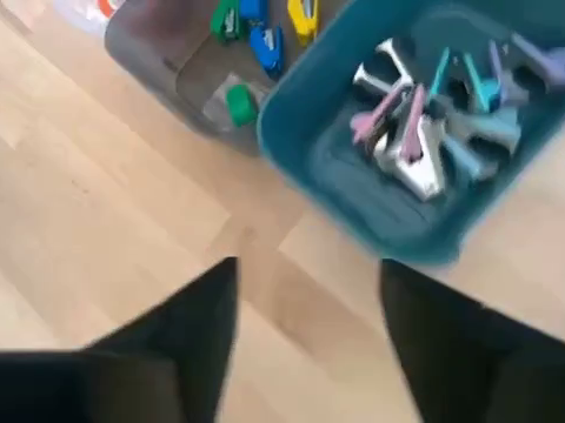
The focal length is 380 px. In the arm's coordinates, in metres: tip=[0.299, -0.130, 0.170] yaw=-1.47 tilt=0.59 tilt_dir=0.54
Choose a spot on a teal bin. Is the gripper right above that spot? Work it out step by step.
Teal bin: at (413, 230)
Spot straight below the gripper: (358, 275)
Gap right in the image ≈ 0.040 m
Gap up in the image ≈ 0.032 m
Image right, in the arm's axes = (cos(yaw), sin(yaw)) = (cos(-1.47), sin(-1.47)) = (0.101, -0.995)
Image up, in the arm's axes = (-sin(yaw), cos(yaw)) = (0.995, 0.101)
Move = gap right · image right + gap up · image up = 0.040 · (0.101, -0.995) + 0.032 · (0.995, 0.101) = (0.036, -0.037) m
Goal = tip + move = (0.299, -0.130) + (0.036, -0.037) = (0.335, -0.167) m
Length of the move = √(0.036² + (-0.037)²) = 0.052 m
Lined up (within 0.02 m)? 0.052 ≥ 0.02, so no
